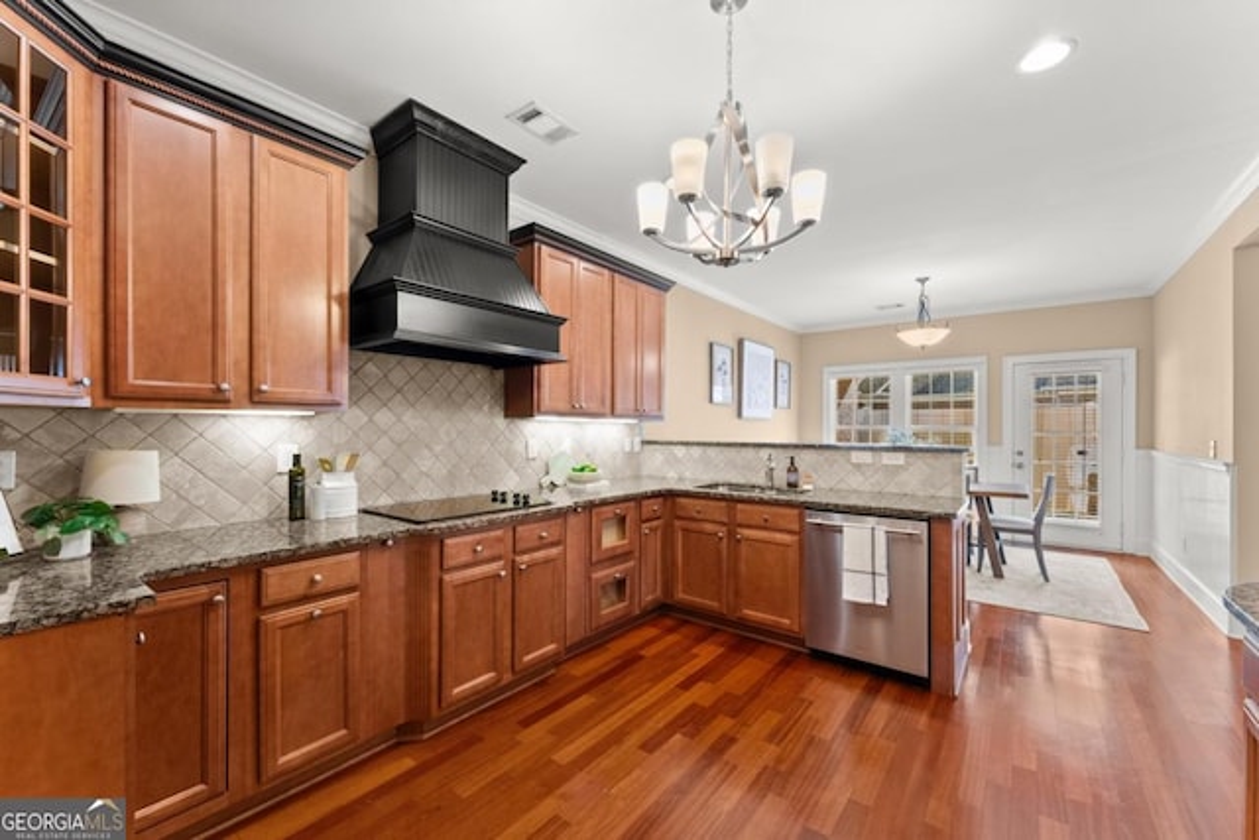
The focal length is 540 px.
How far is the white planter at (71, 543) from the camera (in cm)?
164.4
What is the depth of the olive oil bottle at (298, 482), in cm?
232.5
